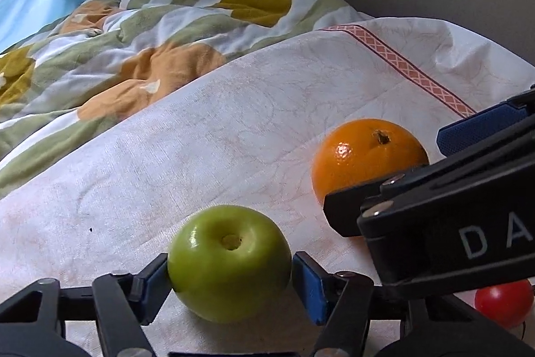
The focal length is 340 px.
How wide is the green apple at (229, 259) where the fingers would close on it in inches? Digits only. 2.0
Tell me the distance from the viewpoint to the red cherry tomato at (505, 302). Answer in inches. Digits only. 4.2
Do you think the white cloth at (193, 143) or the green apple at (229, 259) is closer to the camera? green apple
